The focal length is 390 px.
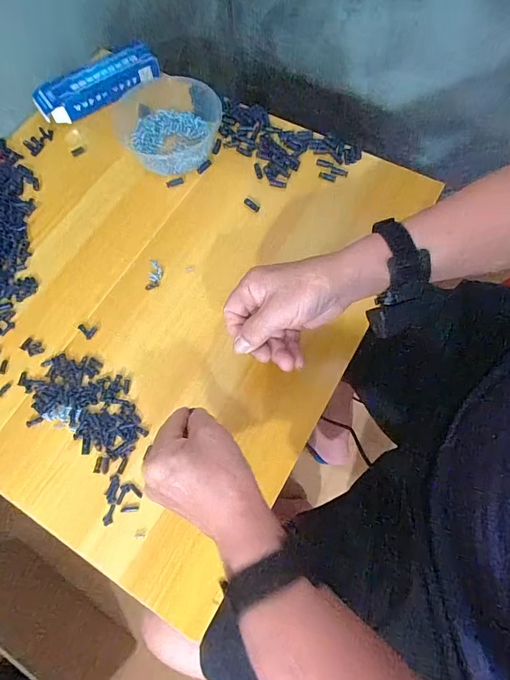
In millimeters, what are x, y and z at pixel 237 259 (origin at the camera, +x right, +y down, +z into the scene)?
(-22, -101, 490)

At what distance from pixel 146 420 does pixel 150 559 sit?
0.135m

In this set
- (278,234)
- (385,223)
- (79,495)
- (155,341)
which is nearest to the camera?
(385,223)

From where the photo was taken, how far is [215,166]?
0.527 m

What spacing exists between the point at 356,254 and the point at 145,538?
339 millimetres

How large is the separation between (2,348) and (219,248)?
11.20 inches

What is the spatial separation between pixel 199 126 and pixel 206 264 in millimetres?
215

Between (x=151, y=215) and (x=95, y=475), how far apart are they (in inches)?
12.69

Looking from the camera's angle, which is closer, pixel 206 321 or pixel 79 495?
pixel 79 495

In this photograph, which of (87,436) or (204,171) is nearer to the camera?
(87,436)

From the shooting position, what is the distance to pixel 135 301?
0.469 meters

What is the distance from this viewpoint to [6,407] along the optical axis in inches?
17.00

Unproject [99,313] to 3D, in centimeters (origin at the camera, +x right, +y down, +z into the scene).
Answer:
(-18.8, -3.2, 46.7)

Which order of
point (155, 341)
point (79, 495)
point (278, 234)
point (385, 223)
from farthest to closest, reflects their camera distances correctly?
point (278, 234), point (155, 341), point (79, 495), point (385, 223)

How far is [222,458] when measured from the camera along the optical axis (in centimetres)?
28.9

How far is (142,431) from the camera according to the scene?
416 millimetres

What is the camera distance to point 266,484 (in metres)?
0.392

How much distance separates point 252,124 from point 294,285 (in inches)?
13.46

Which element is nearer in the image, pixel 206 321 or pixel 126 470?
pixel 126 470

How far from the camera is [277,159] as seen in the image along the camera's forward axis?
531 mm

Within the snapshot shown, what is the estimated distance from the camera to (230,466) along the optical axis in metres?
0.287

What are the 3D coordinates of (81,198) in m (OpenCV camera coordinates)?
(-0.236, -0.192, 0.526)

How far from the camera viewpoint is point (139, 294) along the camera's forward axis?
18.54 inches
